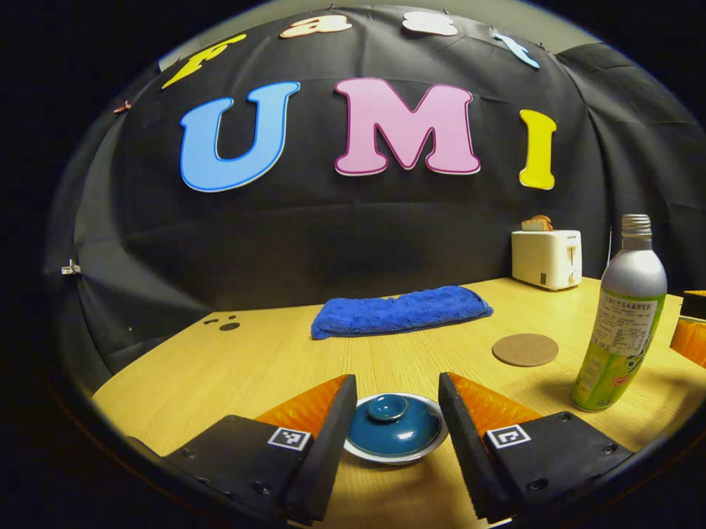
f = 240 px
The white toaster seen at x=546, y=258 is at a depth of 42 centimeters.
The range from the camera to the spot at pixel x=435, y=160 is 49 centimeters.
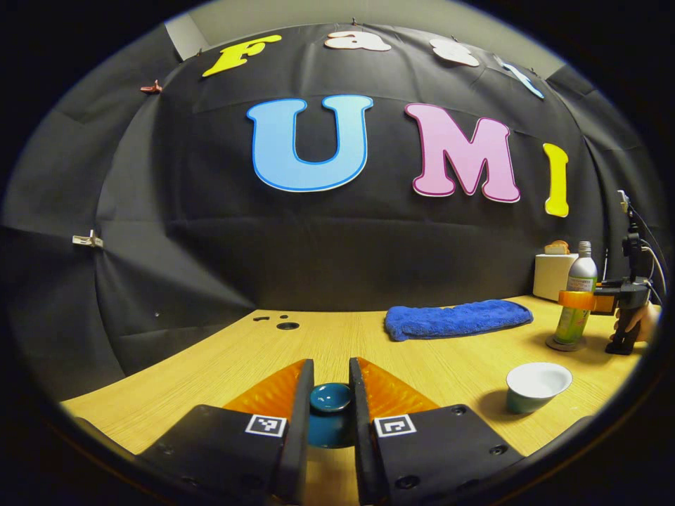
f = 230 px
The wooden table seen at x=318, y=344 is at a depth of 40 centimeters.
The range from the camera to the teal teacup lid seen at x=330, y=398 is 10 centimeters.
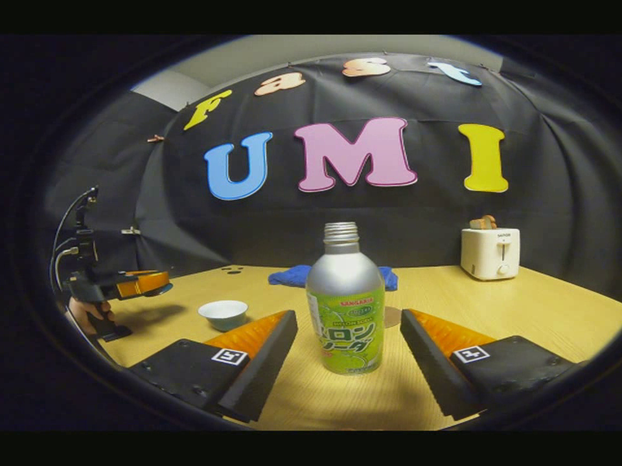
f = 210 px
The spot at pixel x=475, y=307 is at a depth of 25 centimeters.
The range from the camera to the spot at pixel x=409, y=277 is 50 centimeters.
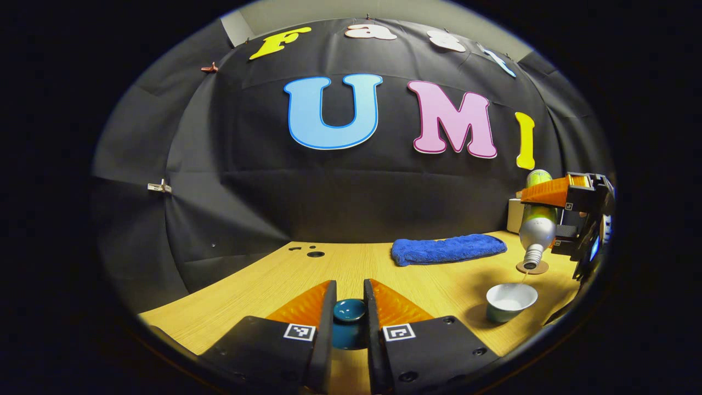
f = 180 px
The spot at pixel x=460, y=174 is at a depth of 53 centimeters.
The range from the camera to the bench seen at x=351, y=268 is 41 centimeters.
